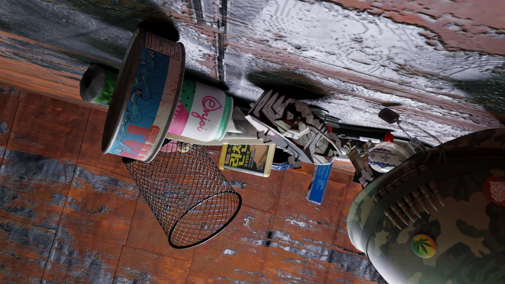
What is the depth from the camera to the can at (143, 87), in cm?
36.8
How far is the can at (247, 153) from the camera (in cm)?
77.7
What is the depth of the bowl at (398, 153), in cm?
66.3
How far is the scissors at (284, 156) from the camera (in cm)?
66.3
